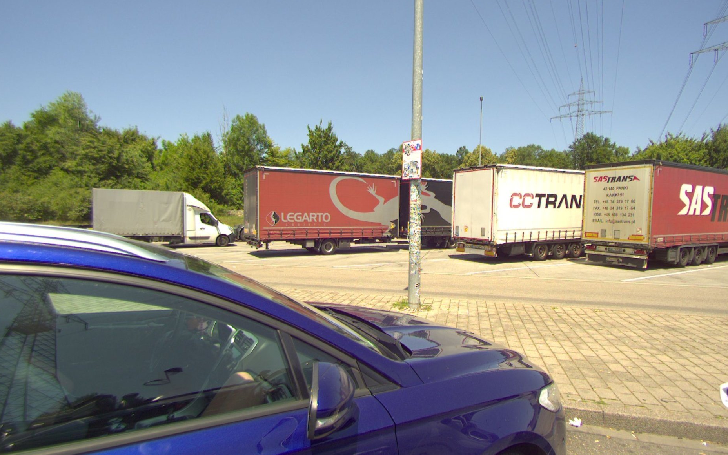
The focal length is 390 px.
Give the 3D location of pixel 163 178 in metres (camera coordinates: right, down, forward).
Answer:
(-18.84, -4.46, 36.36)

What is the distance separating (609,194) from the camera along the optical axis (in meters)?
15.3

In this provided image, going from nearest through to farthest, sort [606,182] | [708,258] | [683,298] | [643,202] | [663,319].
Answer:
1. [663,319]
2. [683,298]
3. [643,202]
4. [606,182]
5. [708,258]

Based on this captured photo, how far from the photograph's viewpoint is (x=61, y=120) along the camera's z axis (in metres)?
39.4

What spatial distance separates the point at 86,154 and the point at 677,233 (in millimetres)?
44954

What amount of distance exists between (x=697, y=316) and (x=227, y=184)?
134ft

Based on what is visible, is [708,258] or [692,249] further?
[708,258]

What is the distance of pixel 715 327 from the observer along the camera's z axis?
18.1ft

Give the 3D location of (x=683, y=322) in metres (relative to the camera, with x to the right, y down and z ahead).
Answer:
(4.76, 1.36, 5.72)

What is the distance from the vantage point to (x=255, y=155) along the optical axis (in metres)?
40.8

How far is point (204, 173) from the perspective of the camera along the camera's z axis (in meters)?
37.2

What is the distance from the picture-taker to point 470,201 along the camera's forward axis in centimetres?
1685

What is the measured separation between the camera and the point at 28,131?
4205 cm

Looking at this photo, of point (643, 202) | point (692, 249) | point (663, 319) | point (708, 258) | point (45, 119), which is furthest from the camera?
point (45, 119)

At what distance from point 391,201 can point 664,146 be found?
3319 centimetres

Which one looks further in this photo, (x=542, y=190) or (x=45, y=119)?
(x=45, y=119)

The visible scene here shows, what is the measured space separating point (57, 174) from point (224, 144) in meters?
15.1

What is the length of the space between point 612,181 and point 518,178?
11.5 ft

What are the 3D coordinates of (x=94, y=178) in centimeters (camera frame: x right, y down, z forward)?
(-2462, -434, 3534)

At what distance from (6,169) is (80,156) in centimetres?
724

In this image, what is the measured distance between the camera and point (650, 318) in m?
6.00

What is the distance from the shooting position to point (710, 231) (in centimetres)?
1709

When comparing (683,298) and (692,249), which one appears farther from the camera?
(692,249)
